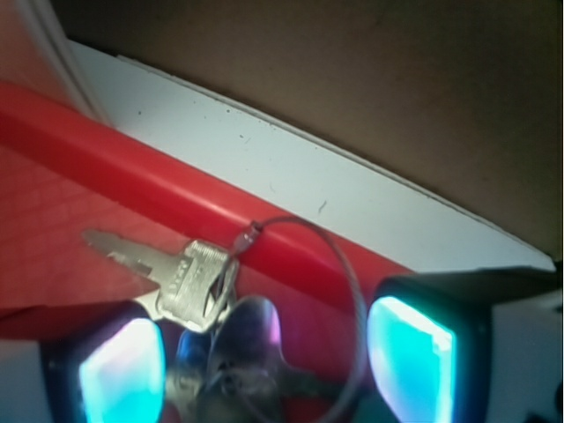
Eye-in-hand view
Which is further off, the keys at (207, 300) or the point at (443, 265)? The point at (443, 265)
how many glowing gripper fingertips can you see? there are two glowing fingertips, one on each side.
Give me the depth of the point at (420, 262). 110 millimeters
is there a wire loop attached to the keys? yes, a thin wire loop
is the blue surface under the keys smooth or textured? the surface under the keys is actually red, not blue, and it has a faint grid texture on the left.
